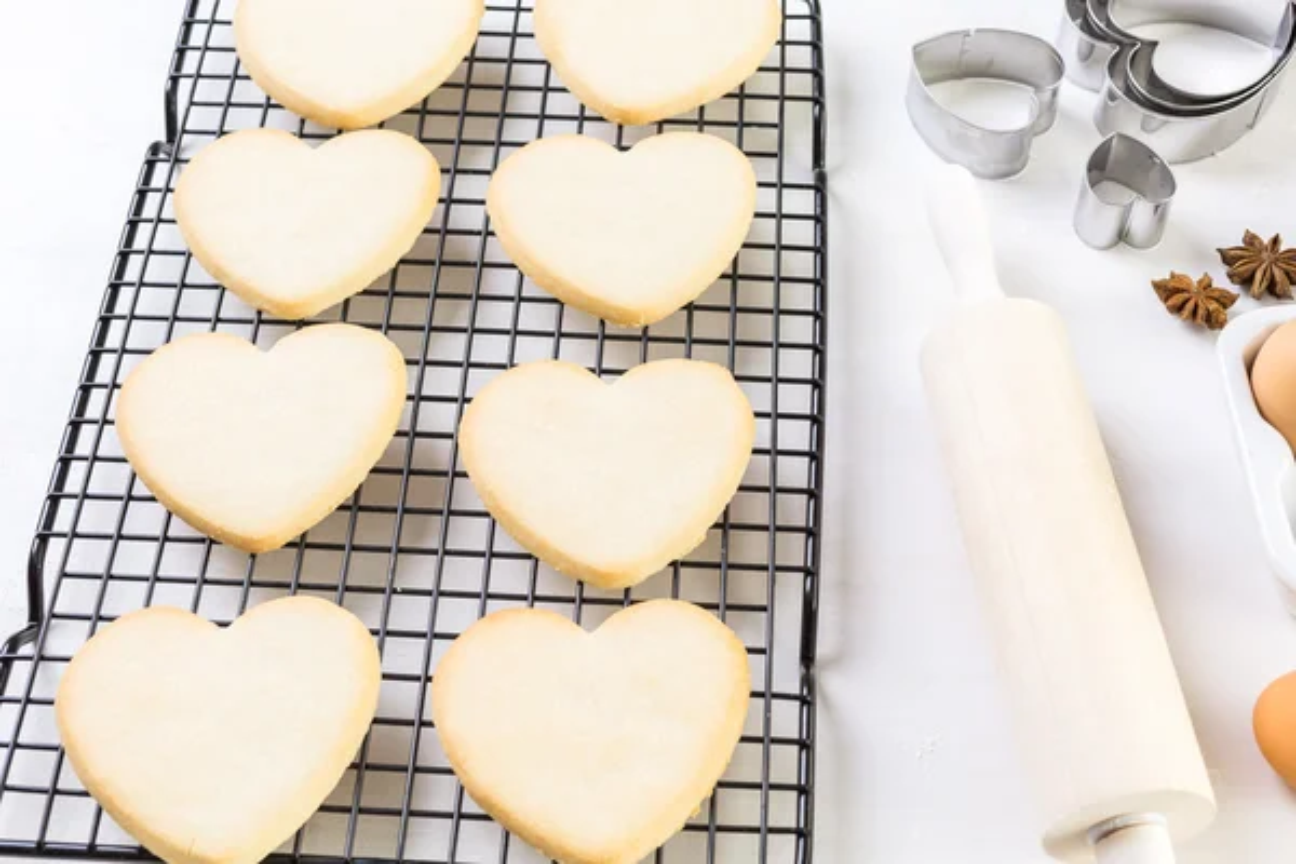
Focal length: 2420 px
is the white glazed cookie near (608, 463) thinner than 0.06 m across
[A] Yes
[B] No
B
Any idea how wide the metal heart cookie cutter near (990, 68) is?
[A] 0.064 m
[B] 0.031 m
A
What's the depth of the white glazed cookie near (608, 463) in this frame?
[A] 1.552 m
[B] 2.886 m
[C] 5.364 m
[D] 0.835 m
D
